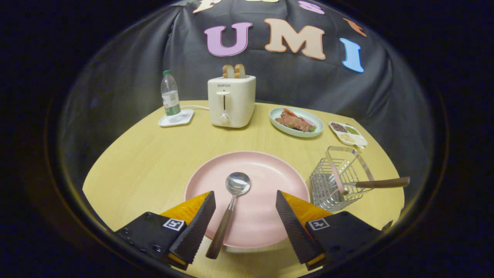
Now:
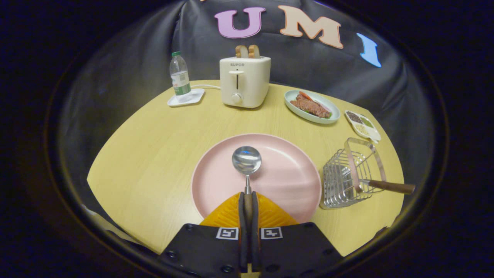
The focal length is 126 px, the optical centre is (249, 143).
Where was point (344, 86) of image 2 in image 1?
[328, 98]
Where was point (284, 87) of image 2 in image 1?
[269, 105]
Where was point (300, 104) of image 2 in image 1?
[284, 120]
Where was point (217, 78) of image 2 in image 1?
[206, 98]
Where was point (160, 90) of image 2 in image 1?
[151, 108]
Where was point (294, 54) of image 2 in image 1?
[277, 72]
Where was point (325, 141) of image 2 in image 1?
[311, 154]
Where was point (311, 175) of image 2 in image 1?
[298, 185]
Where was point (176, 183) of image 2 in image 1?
[170, 199]
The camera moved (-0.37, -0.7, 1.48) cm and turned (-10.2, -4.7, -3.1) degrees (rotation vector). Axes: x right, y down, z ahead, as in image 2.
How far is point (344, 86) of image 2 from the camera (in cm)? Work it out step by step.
Match in image 1: (328, 98)
Lens distortion: too large to triangulate
Depth by eye ≈ 49.3 cm
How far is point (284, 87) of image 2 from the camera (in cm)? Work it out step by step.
Match in image 1: (269, 105)
Lens distortion: too large to triangulate
Depth by eye ≈ 52.9 cm
